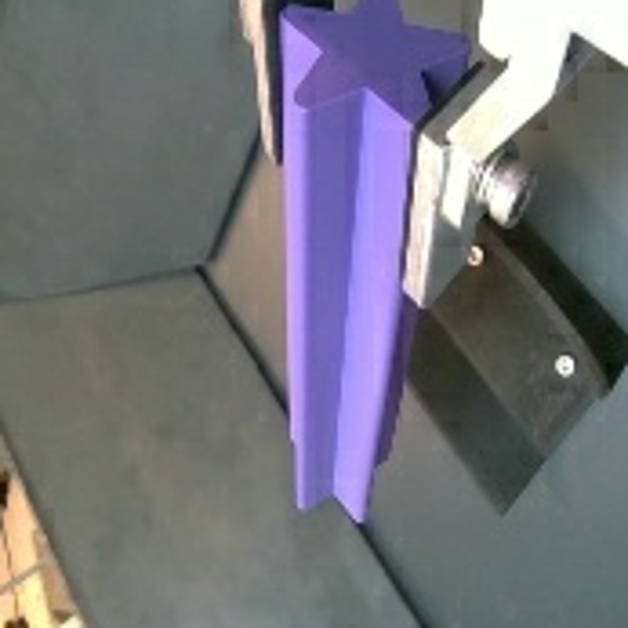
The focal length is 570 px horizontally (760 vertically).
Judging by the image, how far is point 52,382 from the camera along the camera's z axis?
0.521 meters

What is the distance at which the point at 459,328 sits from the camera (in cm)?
38.1

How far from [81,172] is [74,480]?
19.8cm

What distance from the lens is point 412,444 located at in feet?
1.394

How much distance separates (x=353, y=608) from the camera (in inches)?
17.32

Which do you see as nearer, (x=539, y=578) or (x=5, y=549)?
(x=539, y=578)

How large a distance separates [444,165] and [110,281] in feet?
1.590

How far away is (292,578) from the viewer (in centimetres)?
45.1

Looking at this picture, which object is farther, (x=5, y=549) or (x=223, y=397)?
(x=5, y=549)

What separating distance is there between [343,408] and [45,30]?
1.233 ft

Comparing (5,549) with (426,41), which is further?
(5,549)

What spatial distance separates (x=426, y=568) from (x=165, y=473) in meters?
0.223

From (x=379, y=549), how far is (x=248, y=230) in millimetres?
230

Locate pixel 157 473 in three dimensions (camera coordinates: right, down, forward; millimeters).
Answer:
(-132, 102, 486)

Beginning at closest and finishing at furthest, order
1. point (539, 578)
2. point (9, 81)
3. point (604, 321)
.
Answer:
point (604, 321)
point (539, 578)
point (9, 81)

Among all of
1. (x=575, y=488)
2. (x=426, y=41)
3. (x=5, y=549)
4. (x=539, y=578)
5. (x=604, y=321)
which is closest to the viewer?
(x=426, y=41)

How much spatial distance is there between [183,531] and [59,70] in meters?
0.293

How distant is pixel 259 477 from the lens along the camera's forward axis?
477mm

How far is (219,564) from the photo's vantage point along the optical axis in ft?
1.507

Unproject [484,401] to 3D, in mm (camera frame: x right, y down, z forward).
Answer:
(113, 43, 371)

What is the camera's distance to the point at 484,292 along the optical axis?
0.367 meters

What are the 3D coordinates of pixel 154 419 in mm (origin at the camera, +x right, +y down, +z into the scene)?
(-139, 69, 501)

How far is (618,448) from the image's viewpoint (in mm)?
335
